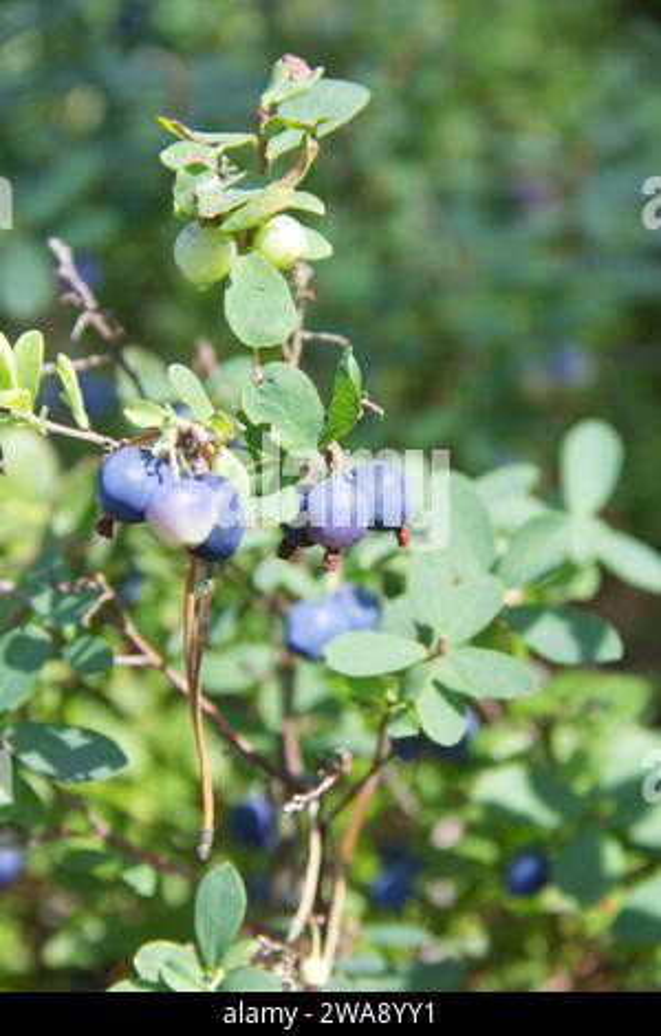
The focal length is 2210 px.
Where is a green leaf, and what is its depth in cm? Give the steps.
Position in the image: (67, 752)
Edges: (9, 739), (124, 763)
Size in pixels = sqrt((124 - 9)**2 + (763 - 739)**2) = 117 px
True size ~ 2.0 cm
Depth = focal length * true size / size in pixels = 2210 * 2.0 / 117 = 37.8 cm
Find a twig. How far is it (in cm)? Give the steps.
Position in the image: (351, 843)
Edges: (329, 970), (384, 724)
Size in pixels = sqrt((384 - 329)**2 + (970 - 724)**2) = 252 px
True size ~ 4.5 cm
Depth = focal length * true size / size in pixels = 2210 * 4.5 / 252 = 39.5 cm
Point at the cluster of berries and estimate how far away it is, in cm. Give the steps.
Position in the image: (172, 503)
Edges: (100, 472), (241, 536)
Size in pixels = sqrt((241 - 100)**2 + (536 - 472)**2) = 155 px
True size ~ 2.2 cm
Depth = focal length * true size / size in pixels = 2210 * 2.2 / 155 = 31.4 cm
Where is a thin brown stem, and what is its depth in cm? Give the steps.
Position in the image: (197, 697)
Edges: (190, 558), (208, 856)
Size in pixels = sqrt((208 - 190)**2 + (856 - 558)**2) = 299 px
True size ~ 4.7 cm
Depth = focal length * true size / size in pixels = 2210 * 4.7 / 299 = 34.7 cm
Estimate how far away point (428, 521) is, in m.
0.404
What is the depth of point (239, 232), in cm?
33.2
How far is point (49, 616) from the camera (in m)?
0.377
